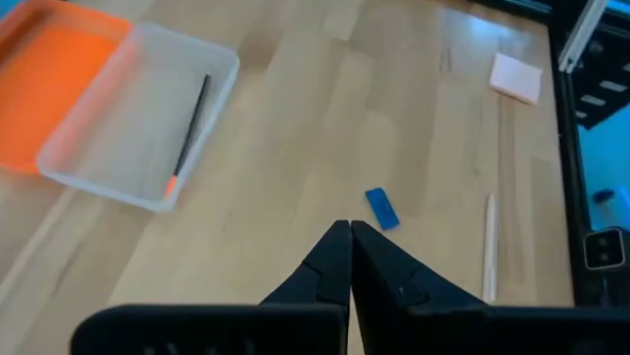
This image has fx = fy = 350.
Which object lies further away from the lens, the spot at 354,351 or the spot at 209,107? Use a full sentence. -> Comparing the spot at 354,351 with the spot at 209,107, the object at greater depth is the spot at 209,107.
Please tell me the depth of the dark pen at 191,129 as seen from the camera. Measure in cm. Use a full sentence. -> The z-distance from the camera to the dark pen at 191,129 is 40 centimetres.
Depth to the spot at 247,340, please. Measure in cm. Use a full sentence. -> The distance between the lens and the spot at 247,340 is 4 centimetres.
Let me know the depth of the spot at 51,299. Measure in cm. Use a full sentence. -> The camera is separated from the spot at 51,299 by 31 centimetres.
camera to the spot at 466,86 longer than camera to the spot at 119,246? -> yes
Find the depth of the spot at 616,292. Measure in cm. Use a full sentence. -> Seen from the camera, the spot at 616,292 lies at a depth of 36 centimetres.
